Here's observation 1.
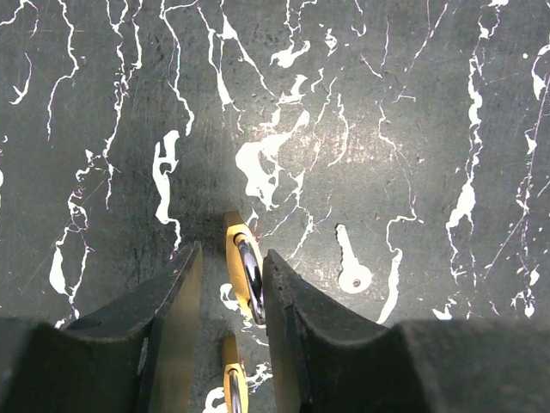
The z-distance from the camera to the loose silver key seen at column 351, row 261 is nine inches.
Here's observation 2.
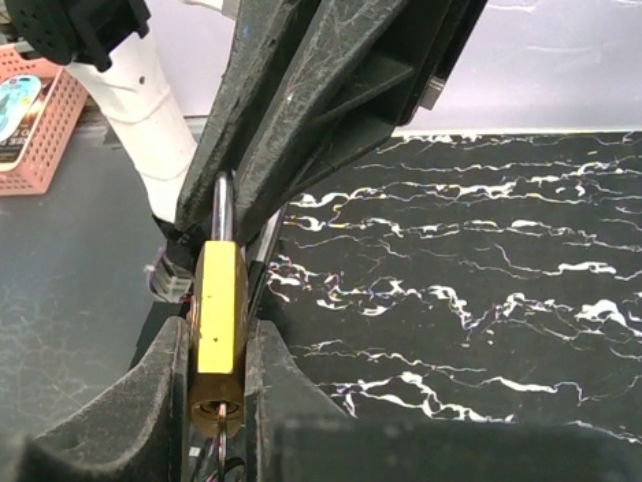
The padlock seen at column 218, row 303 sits five inches from the camera.
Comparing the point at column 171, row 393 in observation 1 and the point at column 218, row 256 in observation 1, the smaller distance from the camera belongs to the point at column 171, row 393 in observation 1.
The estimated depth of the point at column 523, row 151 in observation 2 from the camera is thirty inches.
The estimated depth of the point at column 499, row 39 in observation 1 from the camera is nine inches.
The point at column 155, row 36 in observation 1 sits eight inches from the camera.
